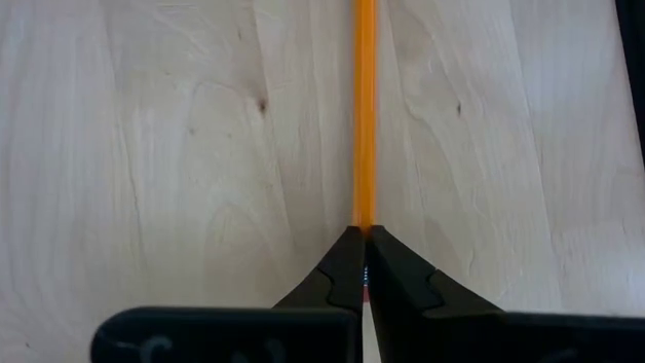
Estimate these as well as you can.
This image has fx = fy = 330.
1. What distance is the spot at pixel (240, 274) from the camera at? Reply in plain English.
9.7 cm from the camera.
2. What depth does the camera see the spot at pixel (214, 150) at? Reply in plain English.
It's 9.6 cm away.
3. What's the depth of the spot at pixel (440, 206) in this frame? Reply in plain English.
Close to 10.3 cm.
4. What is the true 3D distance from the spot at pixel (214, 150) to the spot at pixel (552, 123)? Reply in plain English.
About 10.6 cm apart.
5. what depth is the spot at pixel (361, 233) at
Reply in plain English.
Around 9.7 cm.
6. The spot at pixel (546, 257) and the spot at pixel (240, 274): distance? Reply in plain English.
Best guess: 9.8 cm.
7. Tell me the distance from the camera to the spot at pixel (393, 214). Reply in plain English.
It's roughly 10.2 cm from the lens.
